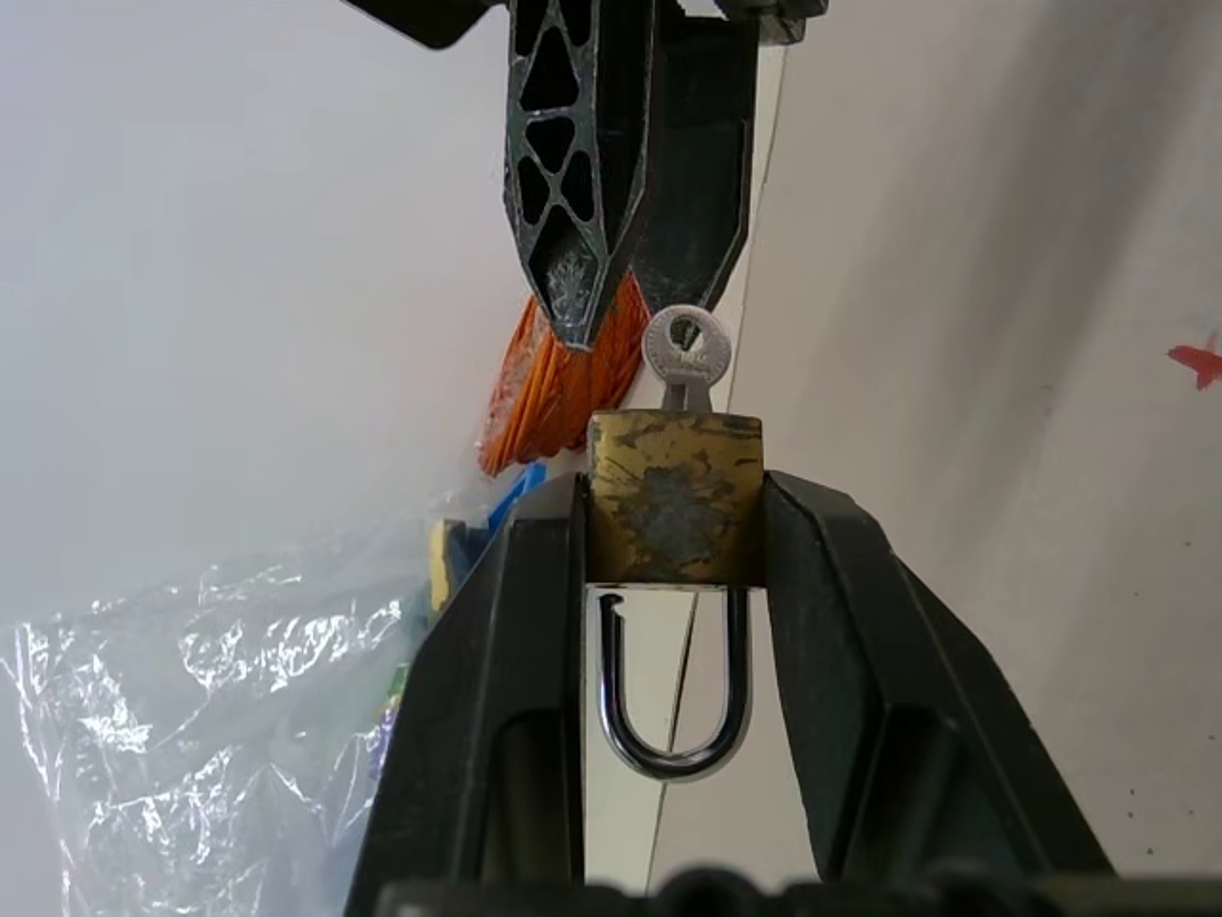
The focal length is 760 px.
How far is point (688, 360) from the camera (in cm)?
10.8
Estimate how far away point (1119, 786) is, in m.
0.130
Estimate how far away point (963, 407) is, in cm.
20.3
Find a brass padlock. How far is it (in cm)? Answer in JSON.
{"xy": [673, 501], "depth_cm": 9.5}
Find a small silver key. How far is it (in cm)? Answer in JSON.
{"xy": [688, 360], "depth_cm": 10.8}
